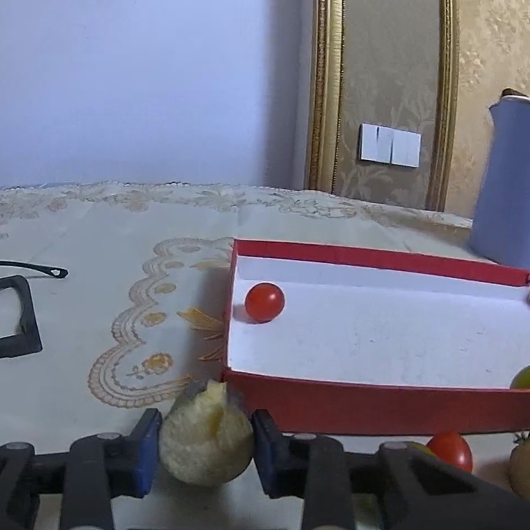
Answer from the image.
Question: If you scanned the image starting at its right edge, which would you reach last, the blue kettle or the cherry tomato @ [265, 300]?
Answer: the cherry tomato

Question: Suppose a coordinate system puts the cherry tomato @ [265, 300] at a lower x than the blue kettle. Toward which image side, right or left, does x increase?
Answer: right

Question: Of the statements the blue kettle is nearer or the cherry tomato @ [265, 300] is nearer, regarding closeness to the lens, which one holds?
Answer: the cherry tomato is nearer

